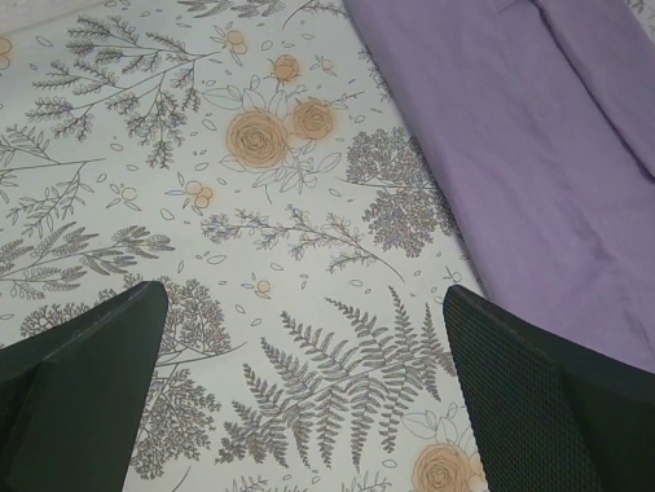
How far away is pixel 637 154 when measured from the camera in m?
0.41

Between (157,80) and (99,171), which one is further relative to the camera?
(157,80)

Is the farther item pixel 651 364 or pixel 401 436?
pixel 651 364

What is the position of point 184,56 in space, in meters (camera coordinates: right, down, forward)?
(-0.090, -0.120, 0.313)

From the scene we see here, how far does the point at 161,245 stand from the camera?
28.7 cm

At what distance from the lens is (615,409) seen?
6.8 cm

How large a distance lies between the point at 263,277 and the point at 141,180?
0.298 feet

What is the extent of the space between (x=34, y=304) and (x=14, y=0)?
0.513 ft

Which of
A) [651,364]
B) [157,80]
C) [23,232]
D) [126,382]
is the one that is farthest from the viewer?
[651,364]

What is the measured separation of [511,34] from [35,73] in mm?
339

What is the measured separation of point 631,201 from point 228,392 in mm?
336

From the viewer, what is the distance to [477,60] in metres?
0.38

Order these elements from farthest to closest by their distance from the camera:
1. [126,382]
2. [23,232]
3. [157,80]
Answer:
1. [157,80]
2. [23,232]
3. [126,382]

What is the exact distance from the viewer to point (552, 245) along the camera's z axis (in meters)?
0.37

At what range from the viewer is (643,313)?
385 mm

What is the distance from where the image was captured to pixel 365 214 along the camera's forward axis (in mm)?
331

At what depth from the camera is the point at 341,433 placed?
299mm

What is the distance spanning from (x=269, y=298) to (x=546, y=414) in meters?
0.23

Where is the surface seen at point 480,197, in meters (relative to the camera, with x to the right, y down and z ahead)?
(0.106, -0.034, 0.356)

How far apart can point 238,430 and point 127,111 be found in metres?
0.20

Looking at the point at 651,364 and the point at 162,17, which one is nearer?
the point at 162,17

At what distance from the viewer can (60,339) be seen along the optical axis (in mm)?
96

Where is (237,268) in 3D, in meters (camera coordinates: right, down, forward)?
(-0.053, 0.013, 0.298)
